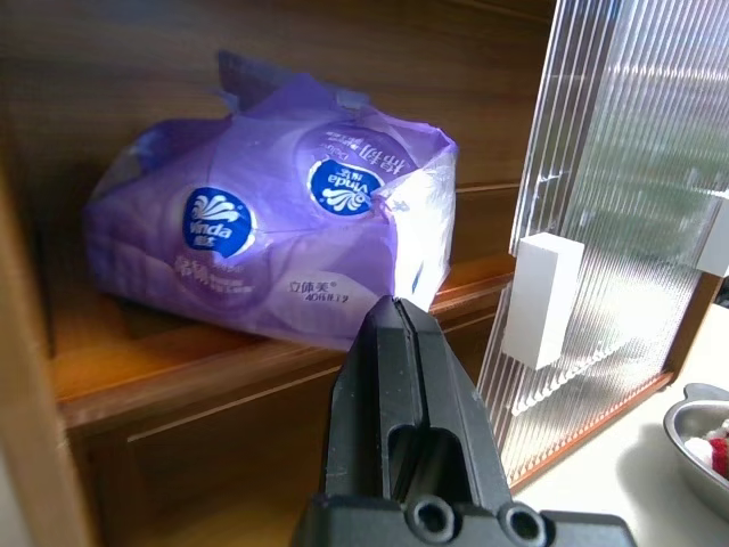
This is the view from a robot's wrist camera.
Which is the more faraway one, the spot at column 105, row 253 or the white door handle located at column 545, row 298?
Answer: white door handle located at column 545, row 298
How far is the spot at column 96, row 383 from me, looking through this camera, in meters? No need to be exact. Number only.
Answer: 0.12
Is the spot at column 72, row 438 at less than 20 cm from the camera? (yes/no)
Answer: yes
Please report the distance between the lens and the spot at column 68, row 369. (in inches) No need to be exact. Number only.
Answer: 5
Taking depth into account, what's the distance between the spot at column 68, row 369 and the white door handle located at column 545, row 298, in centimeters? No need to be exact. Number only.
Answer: 17
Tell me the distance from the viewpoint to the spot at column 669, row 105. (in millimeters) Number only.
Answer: 222
